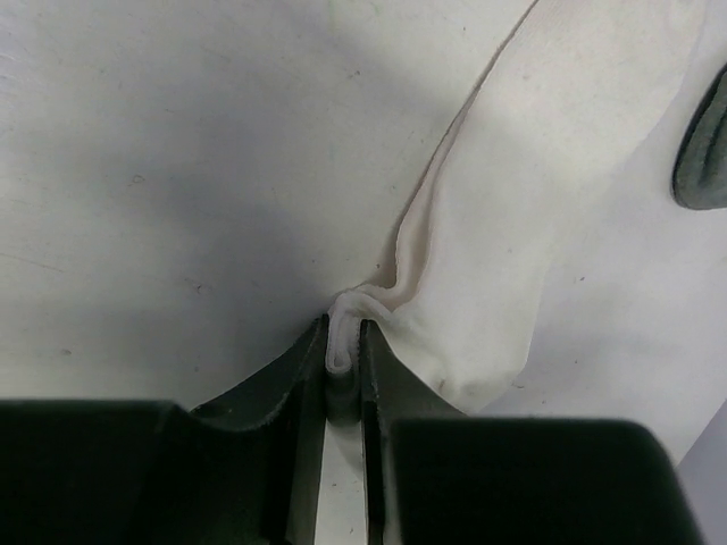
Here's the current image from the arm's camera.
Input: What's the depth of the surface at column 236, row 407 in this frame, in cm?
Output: 7.5 centimeters
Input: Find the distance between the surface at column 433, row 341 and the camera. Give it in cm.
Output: 18.1 centimeters
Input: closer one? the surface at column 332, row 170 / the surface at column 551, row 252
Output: the surface at column 332, row 170
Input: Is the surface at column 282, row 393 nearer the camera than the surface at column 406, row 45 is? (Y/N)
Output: Y
